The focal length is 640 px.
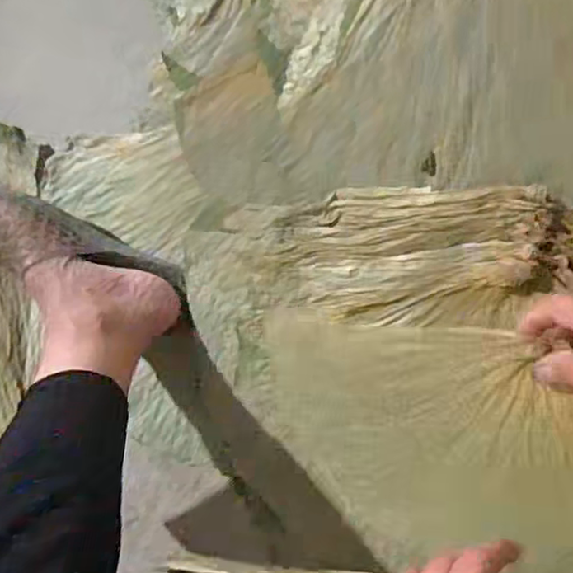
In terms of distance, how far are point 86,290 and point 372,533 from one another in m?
0.33

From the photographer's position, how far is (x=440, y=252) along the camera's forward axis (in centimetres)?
51.1

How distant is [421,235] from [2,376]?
1.378ft

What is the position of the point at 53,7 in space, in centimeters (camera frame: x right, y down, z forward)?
(-24.6, -30.5, 76.4)

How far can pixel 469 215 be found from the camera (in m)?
0.50

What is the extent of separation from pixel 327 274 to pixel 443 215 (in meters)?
0.11

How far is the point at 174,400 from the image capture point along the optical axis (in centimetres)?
63.3

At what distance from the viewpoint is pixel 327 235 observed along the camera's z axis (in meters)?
0.55

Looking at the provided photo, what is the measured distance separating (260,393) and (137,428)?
12.8cm

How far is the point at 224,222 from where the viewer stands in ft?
1.90

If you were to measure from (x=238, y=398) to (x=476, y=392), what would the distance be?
0.819 ft

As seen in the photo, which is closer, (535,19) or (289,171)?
(535,19)

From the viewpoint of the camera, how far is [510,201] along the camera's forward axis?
1.593ft

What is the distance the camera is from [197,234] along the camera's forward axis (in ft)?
1.96

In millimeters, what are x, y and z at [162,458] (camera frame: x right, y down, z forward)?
(-113, 167, 642)

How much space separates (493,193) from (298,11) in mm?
220

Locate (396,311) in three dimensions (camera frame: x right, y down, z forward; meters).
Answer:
(0.096, 0.022, 0.535)

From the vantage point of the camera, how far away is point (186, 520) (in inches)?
25.19

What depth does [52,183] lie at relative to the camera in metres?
0.69
